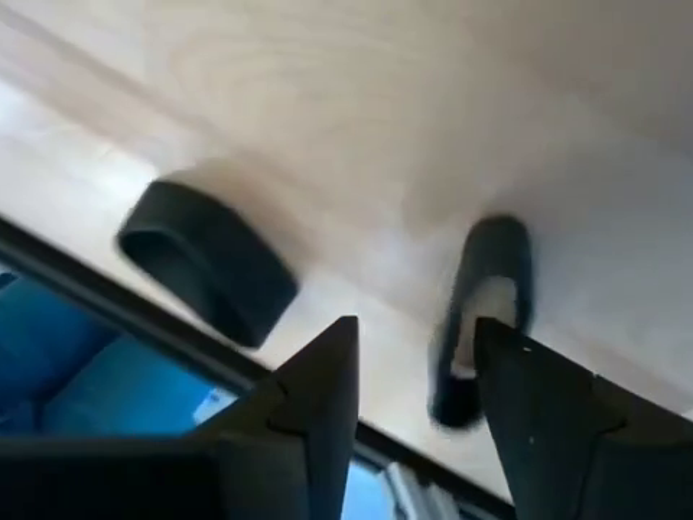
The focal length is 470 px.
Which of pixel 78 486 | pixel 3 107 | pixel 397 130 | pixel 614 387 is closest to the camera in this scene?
pixel 78 486

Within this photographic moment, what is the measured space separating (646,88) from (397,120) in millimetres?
45

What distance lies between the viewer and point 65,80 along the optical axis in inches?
4.98

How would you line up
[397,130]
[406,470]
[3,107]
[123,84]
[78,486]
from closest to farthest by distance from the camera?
[78,486] < [397,130] < [123,84] < [3,107] < [406,470]

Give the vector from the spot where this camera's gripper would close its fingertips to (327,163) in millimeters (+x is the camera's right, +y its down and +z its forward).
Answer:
(-23, -40, 2)

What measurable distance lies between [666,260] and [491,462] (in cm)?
10.3

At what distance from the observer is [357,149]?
0.104m

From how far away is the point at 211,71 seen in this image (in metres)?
0.106

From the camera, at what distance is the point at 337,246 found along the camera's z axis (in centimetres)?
12.5

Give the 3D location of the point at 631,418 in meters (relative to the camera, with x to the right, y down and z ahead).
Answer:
(0.038, 0.021, 0.060)

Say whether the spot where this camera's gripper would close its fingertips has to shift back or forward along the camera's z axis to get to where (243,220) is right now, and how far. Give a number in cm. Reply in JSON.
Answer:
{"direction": "forward", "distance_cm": 2.4}

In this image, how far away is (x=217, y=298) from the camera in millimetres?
134

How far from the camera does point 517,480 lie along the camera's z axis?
82 millimetres

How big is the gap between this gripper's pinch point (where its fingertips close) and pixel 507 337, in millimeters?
23

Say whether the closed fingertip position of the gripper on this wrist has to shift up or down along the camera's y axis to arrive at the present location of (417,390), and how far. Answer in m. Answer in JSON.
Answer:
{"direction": "down", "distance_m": 0.025}

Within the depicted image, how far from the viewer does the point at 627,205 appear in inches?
3.43

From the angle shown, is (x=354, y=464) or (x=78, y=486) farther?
(x=354, y=464)

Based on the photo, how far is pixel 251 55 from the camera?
100 mm

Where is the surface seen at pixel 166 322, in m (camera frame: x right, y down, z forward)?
(-0.070, 0.025, 0.189)

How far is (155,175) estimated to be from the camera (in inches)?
5.36

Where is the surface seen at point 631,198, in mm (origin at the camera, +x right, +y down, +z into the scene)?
(55, -12, 86)

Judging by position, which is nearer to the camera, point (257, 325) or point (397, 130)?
point (397, 130)

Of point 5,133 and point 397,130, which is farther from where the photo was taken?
point 5,133

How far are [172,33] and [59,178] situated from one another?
77mm

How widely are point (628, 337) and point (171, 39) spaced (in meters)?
0.125

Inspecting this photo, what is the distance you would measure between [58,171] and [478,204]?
13.1 centimetres

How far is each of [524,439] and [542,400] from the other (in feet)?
0.035
